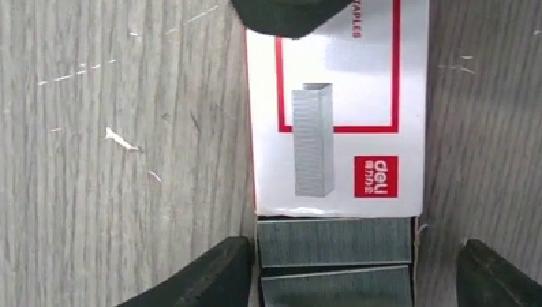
Q1. Depth estimate for the spot at pixel <266, 100>, please. (Unit: cm) Just the number.
A1. 13.0

Q2. depth from camera for the spot at pixel <366, 205>
(Unit: cm) Just the number.
A2. 13.3

Q3. the spot at pixel <176, 148> further than 6.1 cm from cam
Answer yes or no.
A3. Yes

Q4. Find the distance between the spot at pixel <358, 30> and the spot at pixel <366, 205>. (Unit: cm) Just the number.
A4. 3.9

Q5. Can you measure the spot at pixel <346, 264> to the spot at pixel <359, 232> in cm? Just the number.
A5. 0.9

Q6. Tell me how far into the scene the spot at pixel <358, 30> sits, measured from the camera. (Unit: cm) Just the number.
A6. 12.3

Q7. How much distance lies between the spot at pixel <261, 78> and the spot at pixel <266, 100>, point to point in cm? Just the number.
A7. 0.5

Q8. Depth reading at the spot at pixel <261, 78> in cm? Just the number.
A8. 13.0

